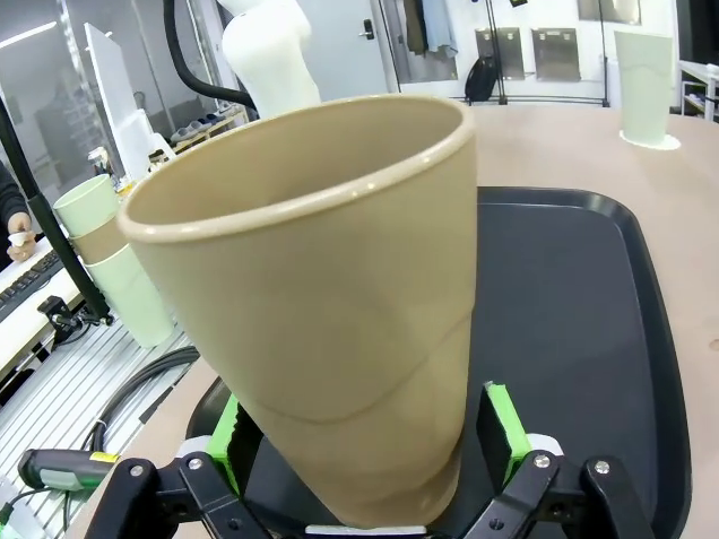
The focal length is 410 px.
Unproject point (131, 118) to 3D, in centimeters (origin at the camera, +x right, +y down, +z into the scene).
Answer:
(-54.6, -36.7, 83.9)

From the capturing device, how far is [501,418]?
10.9 centimetres

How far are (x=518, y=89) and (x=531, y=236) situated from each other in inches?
139.49

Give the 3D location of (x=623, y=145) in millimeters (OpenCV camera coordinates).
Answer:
(355, -170, 458)

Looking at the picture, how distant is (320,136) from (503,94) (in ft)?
12.186

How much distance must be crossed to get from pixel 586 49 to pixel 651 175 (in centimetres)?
343.2

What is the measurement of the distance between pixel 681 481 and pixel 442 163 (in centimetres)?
17.5

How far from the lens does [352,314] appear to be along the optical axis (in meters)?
0.067

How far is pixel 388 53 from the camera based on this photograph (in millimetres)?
3403

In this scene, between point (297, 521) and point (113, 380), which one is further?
point (113, 380)

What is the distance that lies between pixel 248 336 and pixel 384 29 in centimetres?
386.6

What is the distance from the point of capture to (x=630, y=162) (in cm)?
41.1

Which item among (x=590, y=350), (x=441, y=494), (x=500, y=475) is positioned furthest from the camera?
(x=590, y=350)

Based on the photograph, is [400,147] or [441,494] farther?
[441,494]

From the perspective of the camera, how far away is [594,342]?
8.43 inches

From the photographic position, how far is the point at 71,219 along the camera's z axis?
0.418 meters

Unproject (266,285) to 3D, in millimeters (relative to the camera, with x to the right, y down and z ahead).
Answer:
(-14, 2, 62)

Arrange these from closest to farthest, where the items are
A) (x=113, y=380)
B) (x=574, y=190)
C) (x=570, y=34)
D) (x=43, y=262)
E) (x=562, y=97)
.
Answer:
(x=574, y=190), (x=113, y=380), (x=43, y=262), (x=570, y=34), (x=562, y=97)

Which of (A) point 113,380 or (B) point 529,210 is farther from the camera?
(A) point 113,380

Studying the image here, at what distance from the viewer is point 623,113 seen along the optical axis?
1.542 ft

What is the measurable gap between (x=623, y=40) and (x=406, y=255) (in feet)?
1.801

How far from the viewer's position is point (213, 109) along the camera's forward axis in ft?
11.052

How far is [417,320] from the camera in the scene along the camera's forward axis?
0.247 ft
